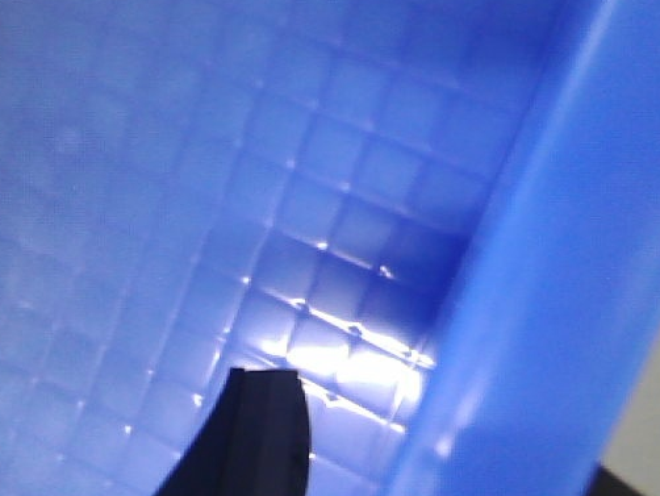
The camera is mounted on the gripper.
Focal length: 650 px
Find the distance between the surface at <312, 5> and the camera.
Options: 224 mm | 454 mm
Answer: 224 mm
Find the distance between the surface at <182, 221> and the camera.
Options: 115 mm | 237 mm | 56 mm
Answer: 237 mm
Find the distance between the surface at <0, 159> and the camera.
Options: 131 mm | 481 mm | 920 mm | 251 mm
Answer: 251 mm
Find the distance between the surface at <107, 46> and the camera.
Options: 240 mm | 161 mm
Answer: 240 mm
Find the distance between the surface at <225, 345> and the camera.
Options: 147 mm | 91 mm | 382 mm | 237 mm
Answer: 237 mm
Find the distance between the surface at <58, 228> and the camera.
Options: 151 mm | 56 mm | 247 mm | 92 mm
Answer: 247 mm
